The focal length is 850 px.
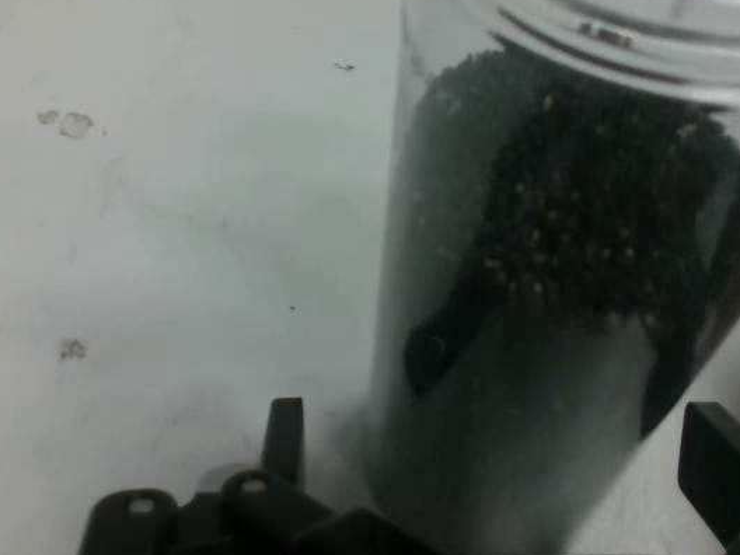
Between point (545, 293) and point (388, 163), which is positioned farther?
point (388, 163)

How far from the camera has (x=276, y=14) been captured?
1.128ft

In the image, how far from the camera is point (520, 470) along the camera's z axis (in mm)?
166

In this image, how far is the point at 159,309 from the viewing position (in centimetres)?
25.9

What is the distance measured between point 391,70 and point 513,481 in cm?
20.0

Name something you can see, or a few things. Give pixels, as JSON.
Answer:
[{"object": "jar", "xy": [572, 216]}]

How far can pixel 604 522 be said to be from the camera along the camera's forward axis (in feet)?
0.74

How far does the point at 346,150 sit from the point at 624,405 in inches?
6.84

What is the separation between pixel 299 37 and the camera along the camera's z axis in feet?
1.10

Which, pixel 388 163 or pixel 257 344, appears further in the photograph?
pixel 388 163

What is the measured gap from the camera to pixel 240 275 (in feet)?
0.88

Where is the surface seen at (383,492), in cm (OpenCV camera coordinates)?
(0.3, 5.4, 21.3)

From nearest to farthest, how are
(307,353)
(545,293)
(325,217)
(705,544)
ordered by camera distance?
(545,293)
(705,544)
(307,353)
(325,217)

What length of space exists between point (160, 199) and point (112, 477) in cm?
9.8

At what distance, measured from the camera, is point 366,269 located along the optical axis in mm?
271

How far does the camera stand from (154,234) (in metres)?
0.28

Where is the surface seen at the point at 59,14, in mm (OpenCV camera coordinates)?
(-124, -105, 337)
